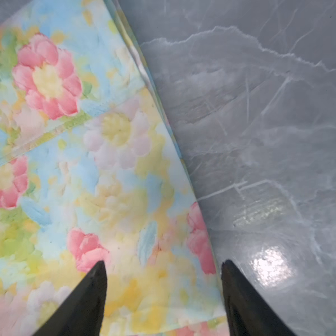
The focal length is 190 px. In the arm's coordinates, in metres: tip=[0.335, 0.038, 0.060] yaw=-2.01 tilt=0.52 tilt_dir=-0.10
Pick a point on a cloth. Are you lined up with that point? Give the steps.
Cloth: pixel (63, 174)
Where the gripper would land: (170, 243)
Gap right in the image ≈ -0.078 m
Gap up in the image ≈ 0.044 m
Image right, in the arm's axes = (cos(yaw), sin(yaw)) = (cos(-2.01), sin(-2.01)) = (-0.425, -0.905)
Image up, in the arm's axes = (-sin(yaw), cos(yaw)) = (0.905, -0.425)
Move = gap right × image right + gap up × image up = -0.078 × (-0.425, -0.905) + 0.044 × (0.905, -0.425) = (0.073, 0.052) m
Target = tip + move = (0.335, 0.038) + (0.073, 0.052) = (0.408, 0.090) m
Length of the move = √(0.073² + 0.052²) = 0.090 m
Lined up (within 0.02 m)? 0.090 ≥ 0.02, so no
